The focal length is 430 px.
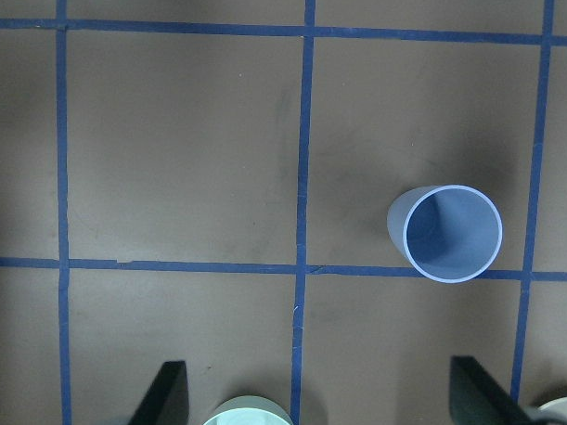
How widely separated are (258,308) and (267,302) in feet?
0.04

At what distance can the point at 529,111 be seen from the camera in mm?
430

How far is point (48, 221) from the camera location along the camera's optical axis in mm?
439

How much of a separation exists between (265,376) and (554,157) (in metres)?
0.37

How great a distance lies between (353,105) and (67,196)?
302 mm

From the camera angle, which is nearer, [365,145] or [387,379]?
[365,145]

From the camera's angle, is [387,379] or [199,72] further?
[387,379]

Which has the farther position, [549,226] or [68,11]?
[549,226]

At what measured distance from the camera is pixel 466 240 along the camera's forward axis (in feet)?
1.26

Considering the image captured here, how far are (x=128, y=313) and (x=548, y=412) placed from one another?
0.46m

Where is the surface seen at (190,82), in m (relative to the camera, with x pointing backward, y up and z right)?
(-0.425, 0.128, -0.091)

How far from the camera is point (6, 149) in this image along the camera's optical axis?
43.1 centimetres

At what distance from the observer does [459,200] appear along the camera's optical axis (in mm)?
383

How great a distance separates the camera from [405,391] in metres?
0.46

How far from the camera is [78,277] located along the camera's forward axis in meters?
0.45

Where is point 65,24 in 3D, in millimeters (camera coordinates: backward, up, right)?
(-418, 183, -212)

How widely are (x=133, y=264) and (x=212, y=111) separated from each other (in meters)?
0.18

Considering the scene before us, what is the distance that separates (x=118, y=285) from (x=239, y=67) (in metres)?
0.25

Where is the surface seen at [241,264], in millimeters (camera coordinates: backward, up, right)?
(-446, -54, -43)

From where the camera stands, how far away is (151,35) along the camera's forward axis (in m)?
0.42

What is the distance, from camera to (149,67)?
423 millimetres
